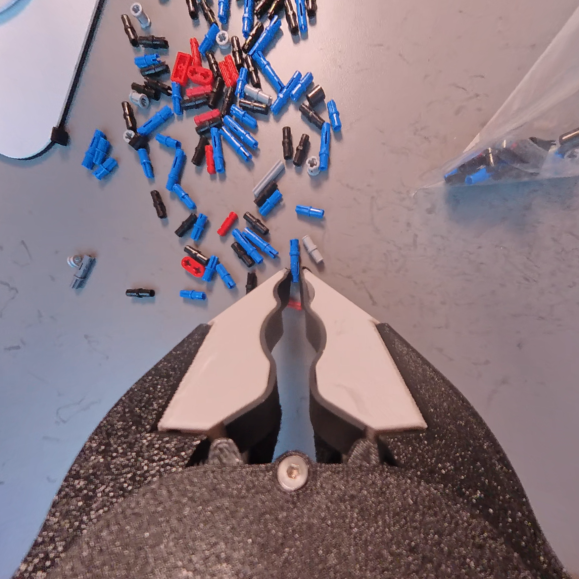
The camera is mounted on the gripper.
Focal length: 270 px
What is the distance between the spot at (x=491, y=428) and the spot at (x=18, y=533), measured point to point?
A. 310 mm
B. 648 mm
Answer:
A.
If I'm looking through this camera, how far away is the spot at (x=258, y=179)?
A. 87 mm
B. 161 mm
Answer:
B.
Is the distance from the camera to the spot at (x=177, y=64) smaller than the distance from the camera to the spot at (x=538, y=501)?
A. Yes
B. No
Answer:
B.
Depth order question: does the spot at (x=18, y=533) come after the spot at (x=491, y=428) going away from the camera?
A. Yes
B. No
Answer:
A.
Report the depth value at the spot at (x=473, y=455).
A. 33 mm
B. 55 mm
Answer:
B.
